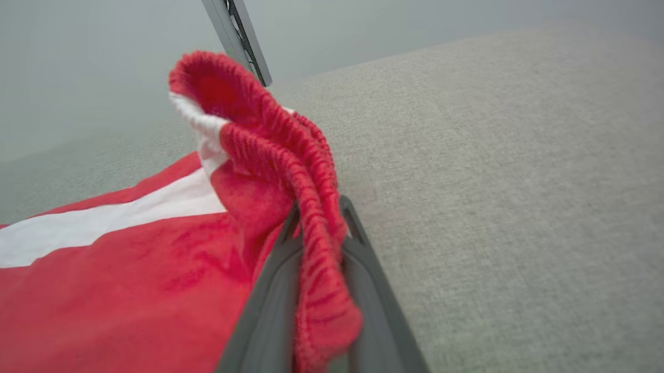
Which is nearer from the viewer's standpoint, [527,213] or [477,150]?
[527,213]

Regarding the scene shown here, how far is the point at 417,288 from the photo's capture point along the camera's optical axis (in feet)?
0.39

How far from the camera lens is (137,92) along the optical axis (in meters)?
0.59

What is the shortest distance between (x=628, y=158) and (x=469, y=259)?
0.11 metres

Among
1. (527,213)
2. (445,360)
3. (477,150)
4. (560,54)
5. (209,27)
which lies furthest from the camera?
(209,27)

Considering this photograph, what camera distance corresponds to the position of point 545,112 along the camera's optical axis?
18.1 cm

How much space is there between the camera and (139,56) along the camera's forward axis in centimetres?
54.3

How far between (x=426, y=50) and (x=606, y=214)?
0.24 metres

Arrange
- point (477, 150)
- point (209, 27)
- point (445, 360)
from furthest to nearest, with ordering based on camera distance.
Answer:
point (209, 27) > point (477, 150) > point (445, 360)

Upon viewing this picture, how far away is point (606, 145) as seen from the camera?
0.15 m

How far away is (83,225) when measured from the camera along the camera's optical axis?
18.6 centimetres

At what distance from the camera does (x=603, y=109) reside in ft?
0.57

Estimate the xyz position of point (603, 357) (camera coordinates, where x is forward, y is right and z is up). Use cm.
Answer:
(9.1, 9.4, -5.9)

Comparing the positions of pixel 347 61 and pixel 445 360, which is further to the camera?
pixel 347 61

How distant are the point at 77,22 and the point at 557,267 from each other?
2.525 ft

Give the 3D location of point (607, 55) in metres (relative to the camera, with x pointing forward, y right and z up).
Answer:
(0.221, 0.228, 0.109)

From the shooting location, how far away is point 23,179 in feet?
0.99

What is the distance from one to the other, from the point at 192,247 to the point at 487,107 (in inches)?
8.36

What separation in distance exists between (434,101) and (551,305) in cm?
15.8

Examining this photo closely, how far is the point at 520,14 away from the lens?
0.55 m

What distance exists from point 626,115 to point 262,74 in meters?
0.58

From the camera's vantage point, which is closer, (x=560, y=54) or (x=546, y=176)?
(x=546, y=176)

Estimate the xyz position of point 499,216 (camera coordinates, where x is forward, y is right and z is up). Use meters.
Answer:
(0.135, 0.082, -0.015)
